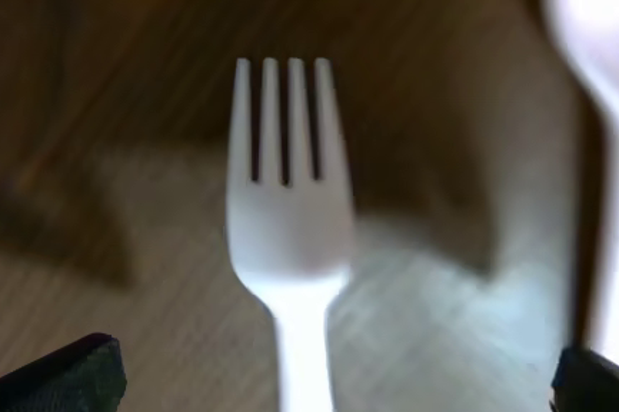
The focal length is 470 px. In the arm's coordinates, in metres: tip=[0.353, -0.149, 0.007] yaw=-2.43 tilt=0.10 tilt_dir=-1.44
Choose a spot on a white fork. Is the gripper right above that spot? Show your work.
White fork: at (289, 238)
Where the gripper would land: (330, 319)
Gap right in the picture ≈ -0.009 m
Gap up in the picture ≈ 0.026 m
Picture right, in the arm's axes = (cos(yaw), sin(yaw)) = (cos(-2.43), sin(-2.43)) = (-0.757, -0.653)
Picture up, in the arm's axes = (-sin(yaw), cos(yaw)) = (0.653, -0.757)
Move = gap right * picture right + gap up * picture up = -0.009 * (-0.757, -0.653) + 0.026 * (0.653, -0.757) = (0.024, -0.014) m
Goal = tip + move = (0.353, -0.149) + (0.024, -0.014) = (0.377, -0.163) m
Distance to move = sqrt(0.024^2 + (-0.014)^2) = 0.028 m
Lined up (within 0.02 m)? 0.028 >= 0.02, so no
